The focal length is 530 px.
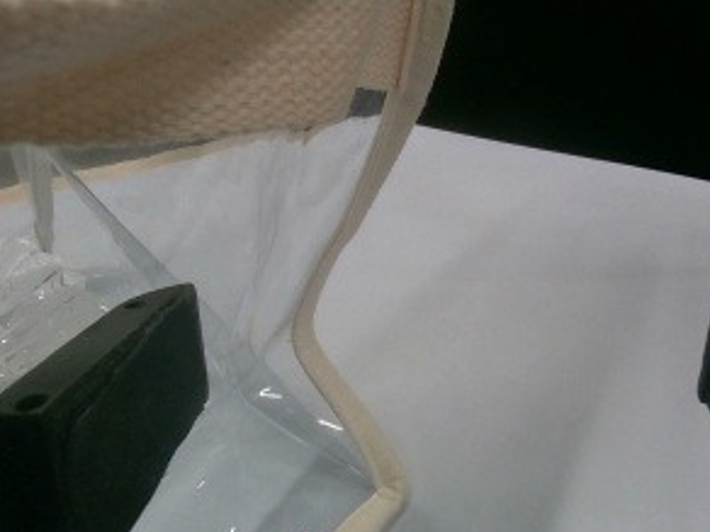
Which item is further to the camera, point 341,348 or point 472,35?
point 472,35

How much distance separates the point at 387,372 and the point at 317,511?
0.255 ft

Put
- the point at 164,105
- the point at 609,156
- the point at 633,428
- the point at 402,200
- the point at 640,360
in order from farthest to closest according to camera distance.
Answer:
the point at 609,156, the point at 402,200, the point at 640,360, the point at 633,428, the point at 164,105

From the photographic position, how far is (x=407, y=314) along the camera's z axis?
285 mm

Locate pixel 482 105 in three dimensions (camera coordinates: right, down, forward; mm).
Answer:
(161, -202, 652)

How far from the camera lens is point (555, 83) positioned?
1.941 ft

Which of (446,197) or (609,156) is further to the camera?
(609,156)

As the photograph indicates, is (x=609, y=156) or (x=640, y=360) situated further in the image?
(x=609, y=156)

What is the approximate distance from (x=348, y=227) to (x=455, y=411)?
104 millimetres

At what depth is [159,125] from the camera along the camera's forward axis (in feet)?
0.21

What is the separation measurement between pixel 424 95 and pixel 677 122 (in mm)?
533

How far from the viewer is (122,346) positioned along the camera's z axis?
0.07 meters

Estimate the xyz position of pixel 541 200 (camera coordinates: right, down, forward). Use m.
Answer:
(0.165, -0.058, 0.456)

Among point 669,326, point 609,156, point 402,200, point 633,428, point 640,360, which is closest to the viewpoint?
point 633,428

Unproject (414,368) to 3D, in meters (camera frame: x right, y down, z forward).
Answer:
(0.028, 0.048, 0.244)

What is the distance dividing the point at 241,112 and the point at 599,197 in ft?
1.54

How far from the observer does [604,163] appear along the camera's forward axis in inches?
22.64

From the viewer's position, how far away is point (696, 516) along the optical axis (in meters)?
0.17

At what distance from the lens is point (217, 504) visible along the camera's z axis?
178 millimetres

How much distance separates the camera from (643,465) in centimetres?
19.3

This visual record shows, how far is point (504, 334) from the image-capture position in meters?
0.27

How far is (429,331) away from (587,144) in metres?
0.44

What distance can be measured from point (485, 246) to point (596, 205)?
0.517ft
